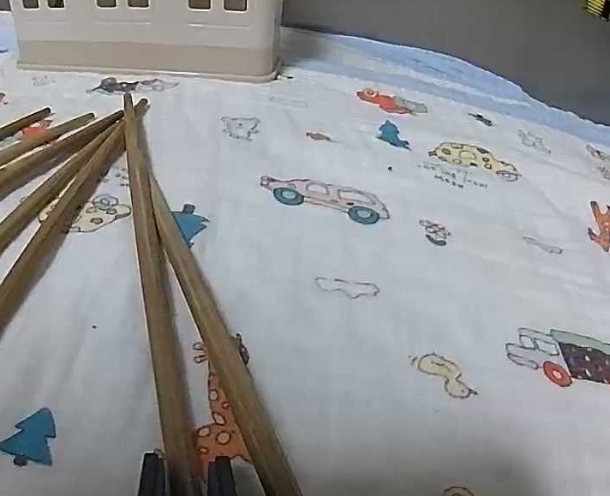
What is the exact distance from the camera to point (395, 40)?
428mm

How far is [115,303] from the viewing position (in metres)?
0.163

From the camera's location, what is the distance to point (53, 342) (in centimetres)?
14.6

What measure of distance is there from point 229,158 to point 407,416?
15.1cm

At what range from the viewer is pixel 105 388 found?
0.137m

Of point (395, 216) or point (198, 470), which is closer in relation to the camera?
point (198, 470)

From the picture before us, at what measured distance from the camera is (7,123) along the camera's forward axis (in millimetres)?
262

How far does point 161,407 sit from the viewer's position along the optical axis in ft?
0.440

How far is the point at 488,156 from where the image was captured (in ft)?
0.982

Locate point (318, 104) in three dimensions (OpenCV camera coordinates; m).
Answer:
(0.011, -0.088, 0.318)

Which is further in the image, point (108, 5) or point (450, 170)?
point (108, 5)

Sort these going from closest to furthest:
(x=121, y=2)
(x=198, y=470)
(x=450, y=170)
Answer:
1. (x=198, y=470)
2. (x=450, y=170)
3. (x=121, y=2)

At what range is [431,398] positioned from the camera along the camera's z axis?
0.153m

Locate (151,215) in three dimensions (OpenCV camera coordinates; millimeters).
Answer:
(-59, -13, 200)

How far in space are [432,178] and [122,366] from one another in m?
0.181

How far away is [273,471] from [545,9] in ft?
1.448

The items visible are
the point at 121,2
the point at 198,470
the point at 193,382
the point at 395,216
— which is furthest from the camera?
the point at 121,2

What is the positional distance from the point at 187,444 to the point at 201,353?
3.2cm

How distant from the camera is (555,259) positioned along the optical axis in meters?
0.228

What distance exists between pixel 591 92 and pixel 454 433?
419 mm

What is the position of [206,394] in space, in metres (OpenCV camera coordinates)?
(-0.027, 0.041, 0.141)

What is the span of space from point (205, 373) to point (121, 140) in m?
0.149

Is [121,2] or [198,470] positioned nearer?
[198,470]
